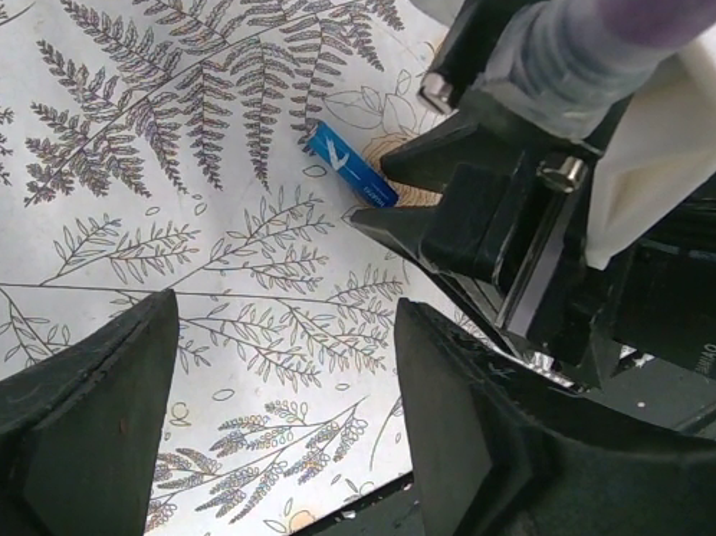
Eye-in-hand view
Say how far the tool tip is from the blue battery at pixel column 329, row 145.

0.099m

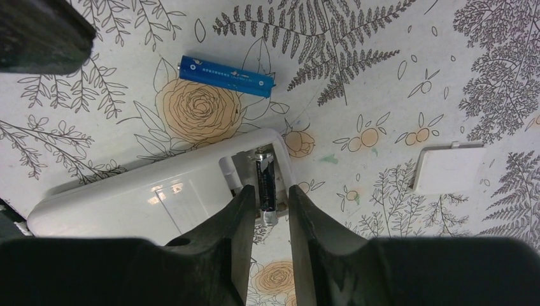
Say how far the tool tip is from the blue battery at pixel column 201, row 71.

0.069m

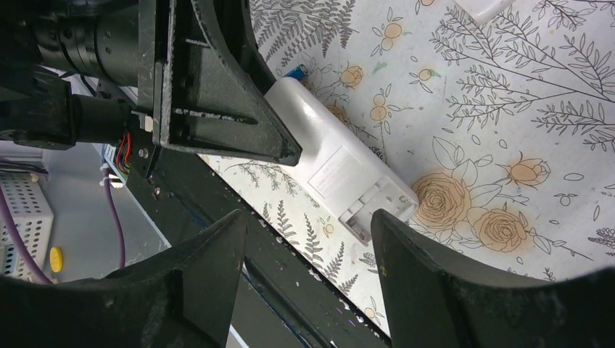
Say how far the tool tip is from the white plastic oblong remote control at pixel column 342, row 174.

0.069m

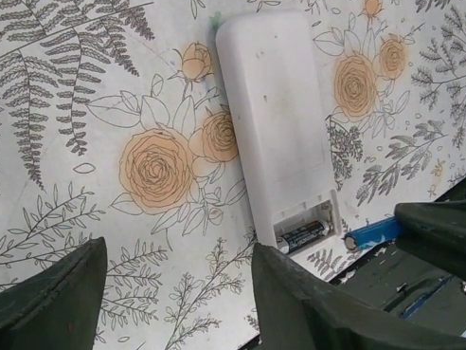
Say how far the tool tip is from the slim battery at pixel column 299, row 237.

0.103m

